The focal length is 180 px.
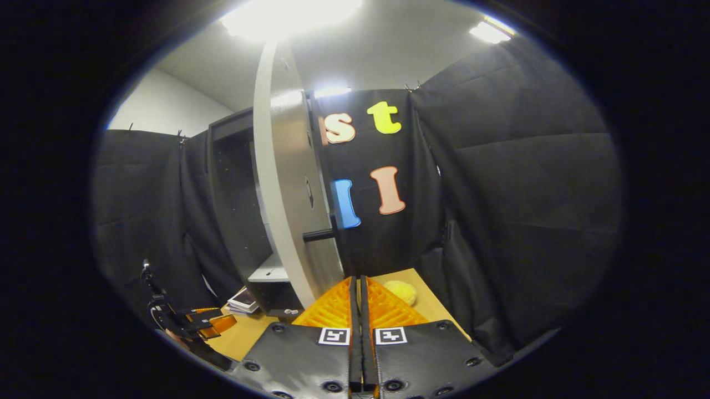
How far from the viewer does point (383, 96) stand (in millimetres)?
1036

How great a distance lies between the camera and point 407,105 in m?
1.037

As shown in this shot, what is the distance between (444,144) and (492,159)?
1.082ft

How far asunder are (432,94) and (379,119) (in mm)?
398

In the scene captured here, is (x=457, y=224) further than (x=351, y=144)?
No

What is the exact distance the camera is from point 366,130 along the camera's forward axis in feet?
3.337

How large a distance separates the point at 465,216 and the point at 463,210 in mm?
41

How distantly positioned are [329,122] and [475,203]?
0.974 m

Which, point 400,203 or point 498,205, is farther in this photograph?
point 400,203

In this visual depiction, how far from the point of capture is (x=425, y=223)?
3.340 ft

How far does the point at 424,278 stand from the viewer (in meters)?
1.006

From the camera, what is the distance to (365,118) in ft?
3.347

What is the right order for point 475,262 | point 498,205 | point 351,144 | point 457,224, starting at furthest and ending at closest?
1. point 351,144
2. point 457,224
3. point 475,262
4. point 498,205

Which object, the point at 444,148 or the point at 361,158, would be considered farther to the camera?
the point at 361,158

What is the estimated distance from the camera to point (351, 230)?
3.224 ft

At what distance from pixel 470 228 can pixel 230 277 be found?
1.418 metres

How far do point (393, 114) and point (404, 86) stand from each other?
49.0cm

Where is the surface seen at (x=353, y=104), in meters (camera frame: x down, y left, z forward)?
(-0.760, 0.013, 1.023)

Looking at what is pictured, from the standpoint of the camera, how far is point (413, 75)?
3.261 ft

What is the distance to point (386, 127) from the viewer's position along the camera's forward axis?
1.026m

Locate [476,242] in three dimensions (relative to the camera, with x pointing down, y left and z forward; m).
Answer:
(0.220, -0.605, 0.715)

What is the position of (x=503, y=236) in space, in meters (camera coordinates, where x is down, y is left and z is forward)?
(0.160, -0.626, 0.540)

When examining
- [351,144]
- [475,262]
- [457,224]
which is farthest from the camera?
[351,144]
